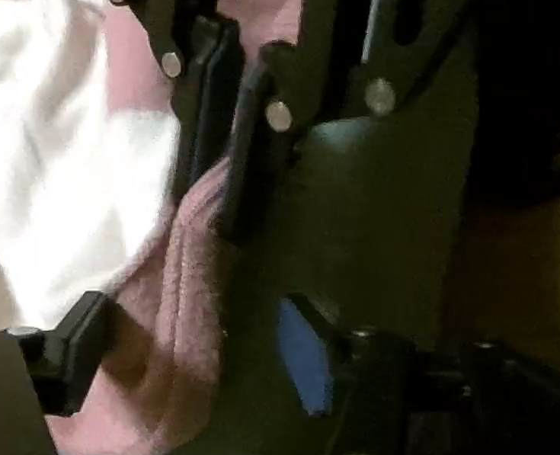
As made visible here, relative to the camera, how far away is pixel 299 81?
4.51 inches

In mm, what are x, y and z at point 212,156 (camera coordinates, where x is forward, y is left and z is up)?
(145, 17, 18)

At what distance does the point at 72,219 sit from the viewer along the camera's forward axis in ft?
0.69

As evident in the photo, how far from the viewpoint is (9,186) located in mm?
232

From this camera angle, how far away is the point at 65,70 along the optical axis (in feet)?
0.77

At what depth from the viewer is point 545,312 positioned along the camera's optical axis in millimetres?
581

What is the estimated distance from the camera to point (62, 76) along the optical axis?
23.3 centimetres

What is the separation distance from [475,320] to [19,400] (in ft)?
1.97

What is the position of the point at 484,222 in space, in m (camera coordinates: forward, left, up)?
(0.661, -0.250, 0.002)

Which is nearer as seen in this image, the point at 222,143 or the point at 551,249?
the point at 222,143

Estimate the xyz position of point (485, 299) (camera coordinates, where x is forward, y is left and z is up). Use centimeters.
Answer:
(61.7, -23.6, -8.4)

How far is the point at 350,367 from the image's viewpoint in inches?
3.80

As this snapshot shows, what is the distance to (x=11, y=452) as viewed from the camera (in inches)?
2.46

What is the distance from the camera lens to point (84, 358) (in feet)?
0.36

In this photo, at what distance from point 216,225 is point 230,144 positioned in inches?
0.84

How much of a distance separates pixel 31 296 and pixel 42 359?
0.12 metres

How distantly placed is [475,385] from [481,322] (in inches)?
22.04

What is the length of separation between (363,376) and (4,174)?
204 mm

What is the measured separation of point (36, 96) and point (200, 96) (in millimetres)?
132
